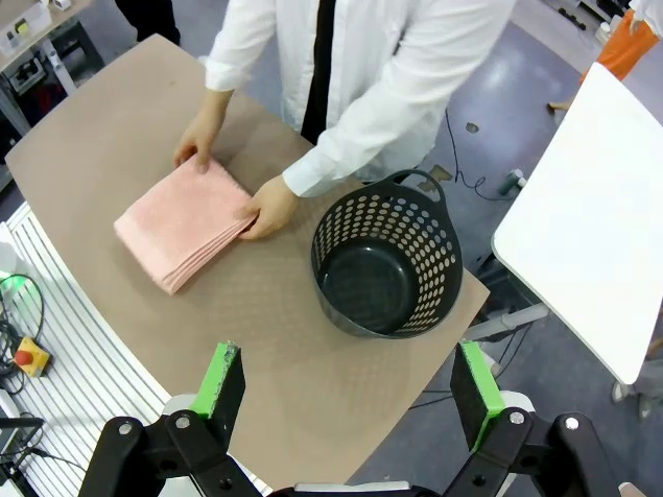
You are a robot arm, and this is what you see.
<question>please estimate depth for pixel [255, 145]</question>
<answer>84.1 cm</answer>
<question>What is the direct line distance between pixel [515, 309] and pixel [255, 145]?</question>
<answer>116.0 cm</answer>
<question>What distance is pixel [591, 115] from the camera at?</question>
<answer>106.9 cm</answer>
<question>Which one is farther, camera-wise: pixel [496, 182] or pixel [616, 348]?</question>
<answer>pixel [496, 182]</answer>
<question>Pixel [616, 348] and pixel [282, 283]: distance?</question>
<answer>87.7 cm</answer>
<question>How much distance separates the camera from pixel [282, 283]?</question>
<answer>73.7 cm</answer>
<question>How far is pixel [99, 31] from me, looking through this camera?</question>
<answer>210.9 cm</answer>
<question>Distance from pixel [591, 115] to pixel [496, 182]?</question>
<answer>91.0 cm</answer>
